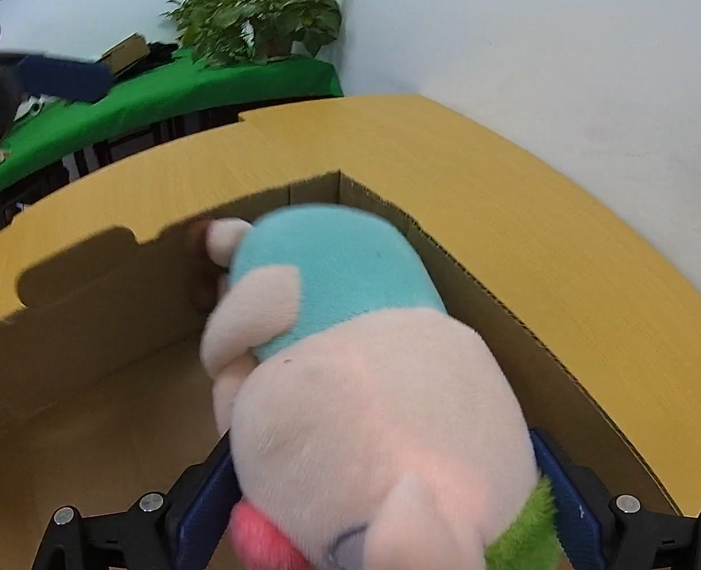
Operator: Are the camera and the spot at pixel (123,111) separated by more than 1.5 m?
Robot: No
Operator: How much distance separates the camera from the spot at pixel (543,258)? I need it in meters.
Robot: ~0.307 m
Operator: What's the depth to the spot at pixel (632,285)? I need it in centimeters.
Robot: ~29.9 cm
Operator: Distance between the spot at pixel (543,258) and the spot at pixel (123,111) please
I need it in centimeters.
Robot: ~93.6 cm
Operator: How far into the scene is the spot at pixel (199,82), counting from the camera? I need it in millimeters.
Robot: ~747 mm
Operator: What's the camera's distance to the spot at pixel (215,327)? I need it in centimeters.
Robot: ~12.0 cm
